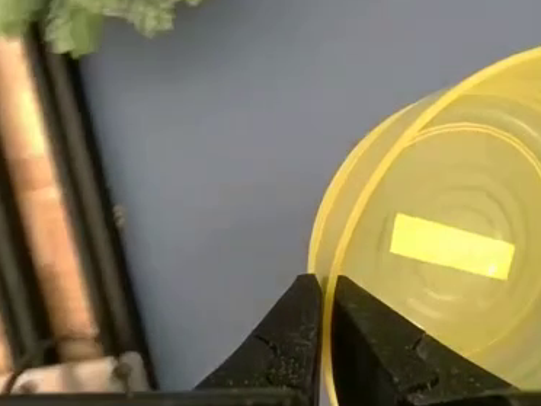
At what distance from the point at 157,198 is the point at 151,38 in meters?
0.093

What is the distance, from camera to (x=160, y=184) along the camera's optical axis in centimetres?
28.2

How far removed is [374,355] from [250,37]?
23.9 cm

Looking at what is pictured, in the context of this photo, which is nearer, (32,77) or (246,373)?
(246,373)

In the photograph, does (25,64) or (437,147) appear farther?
(25,64)

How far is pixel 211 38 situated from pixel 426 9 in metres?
0.124

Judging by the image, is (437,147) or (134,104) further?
(134,104)

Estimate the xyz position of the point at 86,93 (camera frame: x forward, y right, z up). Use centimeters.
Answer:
(28.1, -10.8, 6.4)

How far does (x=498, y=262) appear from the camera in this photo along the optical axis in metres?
0.153

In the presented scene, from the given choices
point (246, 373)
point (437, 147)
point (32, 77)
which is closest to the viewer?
point (246, 373)

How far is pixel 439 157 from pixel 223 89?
165 millimetres

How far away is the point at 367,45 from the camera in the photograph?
27.1 cm

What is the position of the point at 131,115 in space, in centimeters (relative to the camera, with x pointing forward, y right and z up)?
(28.0, -8.2, 5.1)

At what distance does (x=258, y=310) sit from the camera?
285mm

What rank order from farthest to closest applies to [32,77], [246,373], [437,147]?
1. [32,77]
2. [437,147]
3. [246,373]

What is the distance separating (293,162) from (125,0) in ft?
0.422

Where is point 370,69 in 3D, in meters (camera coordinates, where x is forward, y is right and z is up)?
(0.272, 0.057, 0.077)

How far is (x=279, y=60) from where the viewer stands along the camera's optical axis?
0.274 m

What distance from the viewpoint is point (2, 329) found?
0.933ft

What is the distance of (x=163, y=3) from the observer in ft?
0.618

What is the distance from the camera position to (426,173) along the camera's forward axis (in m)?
0.142

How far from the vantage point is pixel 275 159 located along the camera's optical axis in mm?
278

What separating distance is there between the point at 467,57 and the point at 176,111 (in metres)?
0.171
